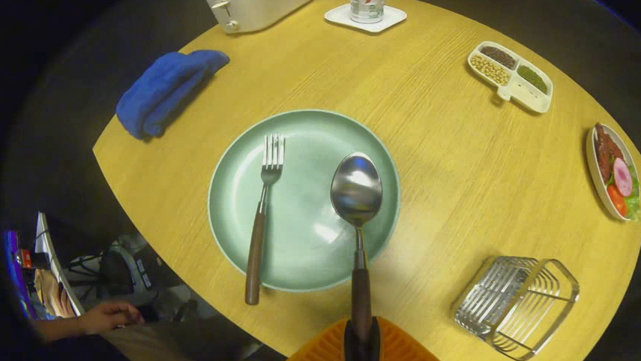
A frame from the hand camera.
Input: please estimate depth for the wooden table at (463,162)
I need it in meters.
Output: Around 0.26 m.
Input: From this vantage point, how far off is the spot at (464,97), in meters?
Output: Roughly 0.29 m.
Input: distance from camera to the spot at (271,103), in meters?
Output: That's 0.32 m.
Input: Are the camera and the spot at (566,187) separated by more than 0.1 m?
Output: yes
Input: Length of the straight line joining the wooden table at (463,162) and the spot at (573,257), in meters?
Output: My estimate is 0.24 m.
